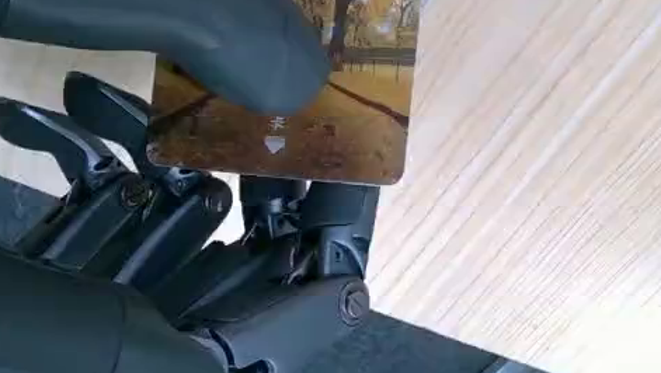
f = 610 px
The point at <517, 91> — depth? Its depth is about 20.5 centimeters.
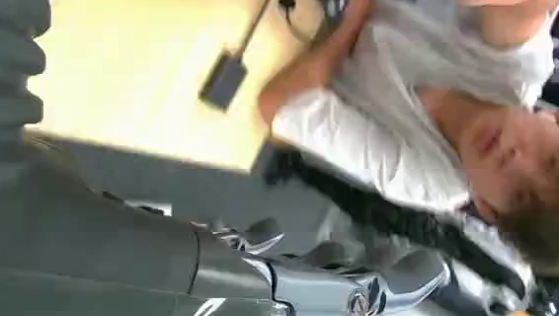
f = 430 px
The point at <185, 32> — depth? Its depth is about 48.8 centimeters.
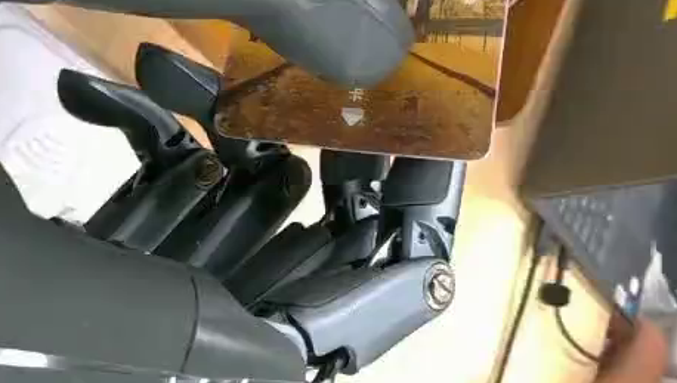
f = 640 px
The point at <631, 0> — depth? Its depth is about 48.8 centimeters.
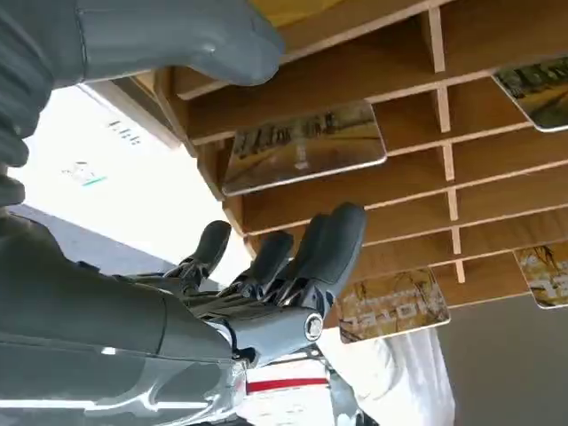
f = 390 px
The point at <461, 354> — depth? Its depth is about 33.2 centimeters.
